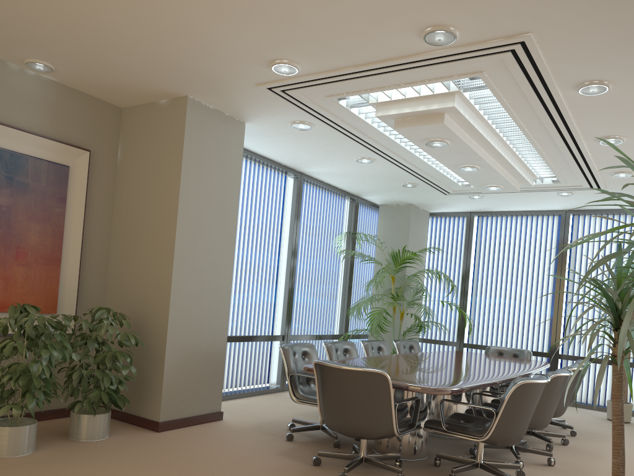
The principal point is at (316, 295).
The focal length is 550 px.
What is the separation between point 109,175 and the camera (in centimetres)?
537

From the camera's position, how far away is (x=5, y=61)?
4.49 meters

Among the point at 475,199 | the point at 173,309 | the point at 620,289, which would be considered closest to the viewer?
the point at 620,289

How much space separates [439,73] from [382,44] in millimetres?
598

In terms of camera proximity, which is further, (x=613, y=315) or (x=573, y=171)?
(x=573, y=171)

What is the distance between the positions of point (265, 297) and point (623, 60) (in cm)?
482

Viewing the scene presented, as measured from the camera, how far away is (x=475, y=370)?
17.2 feet

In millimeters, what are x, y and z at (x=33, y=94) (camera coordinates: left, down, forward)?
(2438, -1733, 4699)

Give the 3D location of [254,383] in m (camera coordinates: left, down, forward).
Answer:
(0.83, 1.14, 7.17)

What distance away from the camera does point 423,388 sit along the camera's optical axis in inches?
155

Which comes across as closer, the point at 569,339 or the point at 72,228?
the point at 72,228

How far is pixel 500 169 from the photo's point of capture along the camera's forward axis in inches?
237

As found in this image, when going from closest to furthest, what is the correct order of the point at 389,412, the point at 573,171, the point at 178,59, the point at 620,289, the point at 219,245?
1. the point at 620,289
2. the point at 389,412
3. the point at 178,59
4. the point at 219,245
5. the point at 573,171

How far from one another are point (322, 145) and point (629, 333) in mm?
4681

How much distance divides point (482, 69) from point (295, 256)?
4099 millimetres

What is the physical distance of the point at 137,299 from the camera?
16.9ft

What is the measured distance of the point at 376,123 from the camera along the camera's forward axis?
17.6 ft

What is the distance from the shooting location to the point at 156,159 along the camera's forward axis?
5.12 metres

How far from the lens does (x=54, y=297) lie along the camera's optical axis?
16.2ft

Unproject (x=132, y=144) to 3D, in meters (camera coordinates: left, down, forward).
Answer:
(1.79, -1.48, 5.32)

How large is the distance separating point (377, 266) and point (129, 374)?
5.24m

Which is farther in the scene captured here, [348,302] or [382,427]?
[348,302]

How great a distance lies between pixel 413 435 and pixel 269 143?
11.8 ft
